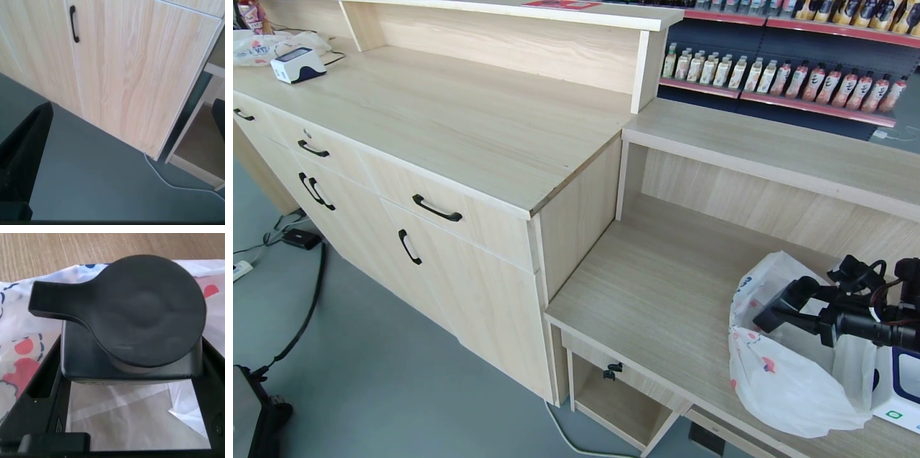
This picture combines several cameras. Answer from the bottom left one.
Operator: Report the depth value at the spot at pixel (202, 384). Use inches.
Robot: 3.8in.
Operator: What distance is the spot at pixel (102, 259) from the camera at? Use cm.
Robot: 24.5cm.
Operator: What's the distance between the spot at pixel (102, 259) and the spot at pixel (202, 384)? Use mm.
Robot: 200mm.
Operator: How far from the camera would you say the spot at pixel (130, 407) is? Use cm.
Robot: 19.4cm.
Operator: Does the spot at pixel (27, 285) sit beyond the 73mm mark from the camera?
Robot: Yes.
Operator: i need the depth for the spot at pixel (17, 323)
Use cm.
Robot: 15.3cm.
